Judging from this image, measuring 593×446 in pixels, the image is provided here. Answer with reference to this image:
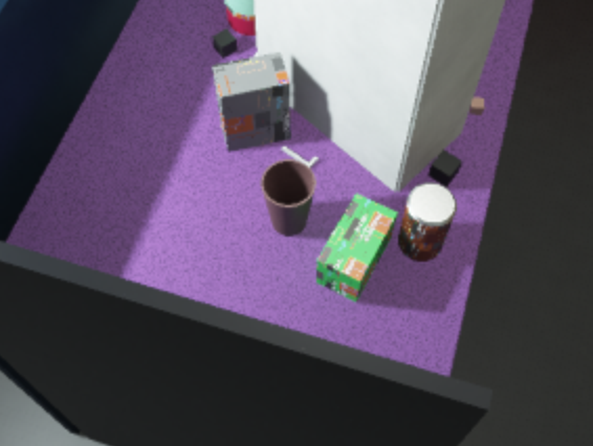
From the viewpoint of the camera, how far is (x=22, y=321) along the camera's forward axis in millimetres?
1020

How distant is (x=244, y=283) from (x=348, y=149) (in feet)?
0.879

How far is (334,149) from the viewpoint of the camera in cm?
123.0

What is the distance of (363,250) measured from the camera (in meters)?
1.065

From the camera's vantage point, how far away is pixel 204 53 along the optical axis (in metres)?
1.316

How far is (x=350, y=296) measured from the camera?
110.3 cm

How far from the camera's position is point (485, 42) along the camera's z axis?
1.028 m

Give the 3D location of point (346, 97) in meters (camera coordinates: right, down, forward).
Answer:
(0.071, -0.179, 1.109)

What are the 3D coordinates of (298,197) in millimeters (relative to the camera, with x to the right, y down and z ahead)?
(3, -38, 1156)

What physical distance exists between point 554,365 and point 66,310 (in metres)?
1.358

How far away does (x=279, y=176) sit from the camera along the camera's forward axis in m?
1.114

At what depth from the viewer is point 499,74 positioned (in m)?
1.297

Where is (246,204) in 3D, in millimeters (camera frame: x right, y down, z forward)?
(-76, -29, 1186)

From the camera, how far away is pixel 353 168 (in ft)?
3.983
